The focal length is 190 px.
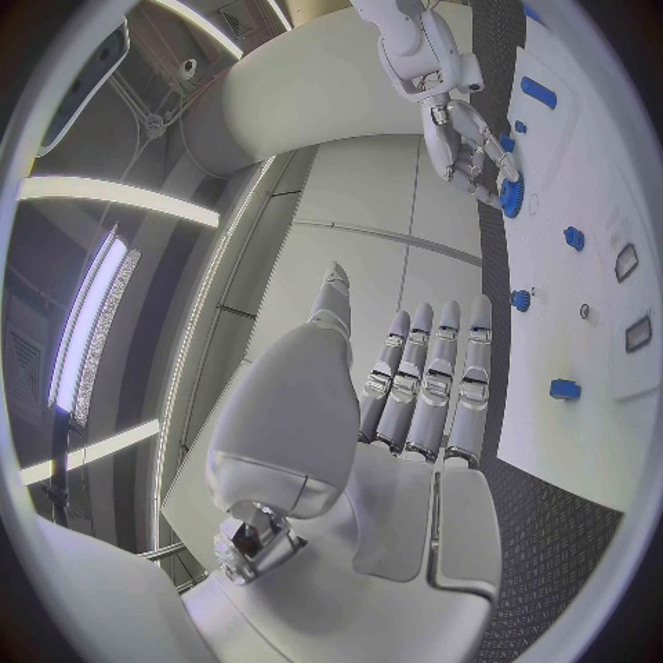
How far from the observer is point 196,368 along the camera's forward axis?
5.835 feet

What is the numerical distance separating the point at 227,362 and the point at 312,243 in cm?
137.2

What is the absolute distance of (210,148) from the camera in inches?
47.93

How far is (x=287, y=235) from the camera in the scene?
124.2 centimetres

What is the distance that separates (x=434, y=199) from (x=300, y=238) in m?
0.91

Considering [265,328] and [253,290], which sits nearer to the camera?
[265,328]

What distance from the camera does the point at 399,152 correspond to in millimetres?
1093

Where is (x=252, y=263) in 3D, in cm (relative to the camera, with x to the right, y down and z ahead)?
(-91.2, -62.2, 188.9)

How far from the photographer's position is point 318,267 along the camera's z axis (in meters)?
1.13

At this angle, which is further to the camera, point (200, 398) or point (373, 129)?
point (200, 398)

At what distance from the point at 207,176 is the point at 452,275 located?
2.48 meters

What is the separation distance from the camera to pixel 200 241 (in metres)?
1.64

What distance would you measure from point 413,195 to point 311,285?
31.78 inches

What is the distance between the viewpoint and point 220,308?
1888 mm

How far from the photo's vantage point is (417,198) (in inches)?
39.59

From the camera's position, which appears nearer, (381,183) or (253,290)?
(381,183)

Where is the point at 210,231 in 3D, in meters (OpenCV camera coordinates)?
(-1.310, -0.864, 1.612)
